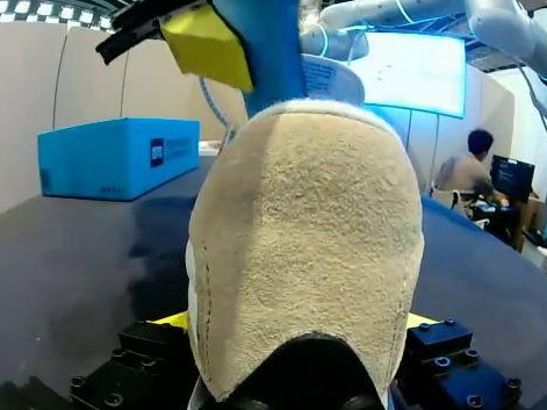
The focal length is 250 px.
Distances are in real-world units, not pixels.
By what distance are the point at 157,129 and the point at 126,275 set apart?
34.8 cm

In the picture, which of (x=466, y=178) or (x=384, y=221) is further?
(x=466, y=178)

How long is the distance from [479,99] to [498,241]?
240.3 cm

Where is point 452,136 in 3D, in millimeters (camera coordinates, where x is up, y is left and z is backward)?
(636, -1565, -1698)

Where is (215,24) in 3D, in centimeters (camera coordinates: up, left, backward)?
(5.5, 1.9, -5.9)

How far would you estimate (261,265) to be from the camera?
63mm

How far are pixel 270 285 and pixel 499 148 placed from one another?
9.708 ft

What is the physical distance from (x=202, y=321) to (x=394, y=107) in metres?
1.993

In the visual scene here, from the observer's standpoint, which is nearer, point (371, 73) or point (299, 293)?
point (299, 293)

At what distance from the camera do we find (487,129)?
67.03 inches

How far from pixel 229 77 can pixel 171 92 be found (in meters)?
2.811

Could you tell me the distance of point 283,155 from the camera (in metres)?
0.062

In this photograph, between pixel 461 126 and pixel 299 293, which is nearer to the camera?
pixel 299 293

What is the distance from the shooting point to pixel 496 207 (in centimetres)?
141.7

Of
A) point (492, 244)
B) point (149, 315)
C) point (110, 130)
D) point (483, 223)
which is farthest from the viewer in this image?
point (483, 223)

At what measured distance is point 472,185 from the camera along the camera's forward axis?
4.735 feet

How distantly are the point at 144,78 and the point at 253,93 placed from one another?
9.049 feet

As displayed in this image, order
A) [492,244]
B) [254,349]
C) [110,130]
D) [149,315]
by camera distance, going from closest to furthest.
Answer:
[254,349], [149,315], [492,244], [110,130]

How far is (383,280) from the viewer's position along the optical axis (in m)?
0.062

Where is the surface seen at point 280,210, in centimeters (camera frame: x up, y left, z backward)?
(-0.2, -0.2, -6.4)

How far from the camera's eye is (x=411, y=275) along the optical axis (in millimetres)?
65

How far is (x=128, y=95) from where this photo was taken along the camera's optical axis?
79.98 inches

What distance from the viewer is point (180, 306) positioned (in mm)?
158
